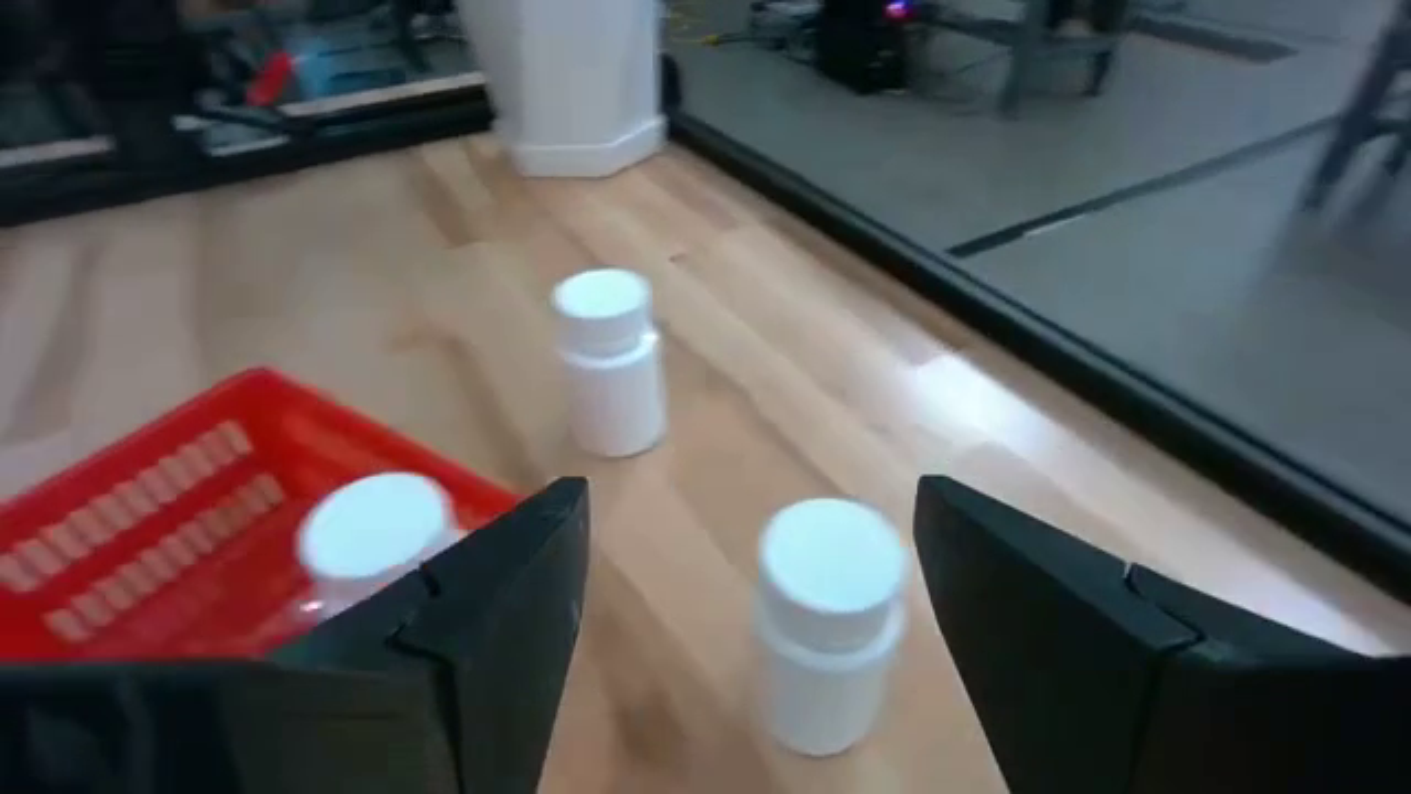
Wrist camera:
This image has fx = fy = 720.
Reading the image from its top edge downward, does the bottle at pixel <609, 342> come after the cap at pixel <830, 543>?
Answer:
No.
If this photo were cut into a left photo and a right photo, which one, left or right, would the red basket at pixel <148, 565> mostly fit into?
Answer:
Left.
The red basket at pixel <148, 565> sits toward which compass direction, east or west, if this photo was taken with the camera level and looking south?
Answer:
East.
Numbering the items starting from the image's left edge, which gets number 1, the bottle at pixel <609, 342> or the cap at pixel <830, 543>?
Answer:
The bottle.
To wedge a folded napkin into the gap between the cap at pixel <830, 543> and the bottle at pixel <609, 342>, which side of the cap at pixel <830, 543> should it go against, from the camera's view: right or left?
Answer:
Left.
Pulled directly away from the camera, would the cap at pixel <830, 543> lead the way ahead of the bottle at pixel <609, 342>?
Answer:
No.
